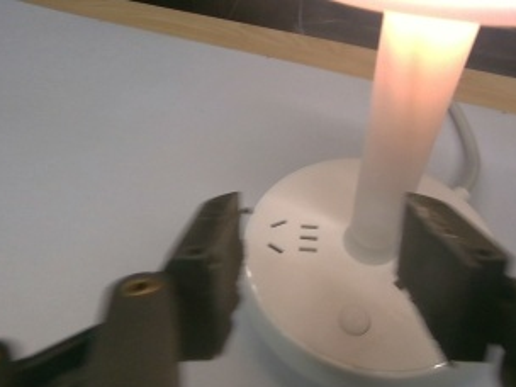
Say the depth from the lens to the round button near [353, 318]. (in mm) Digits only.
144
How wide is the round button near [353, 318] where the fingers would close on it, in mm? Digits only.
11
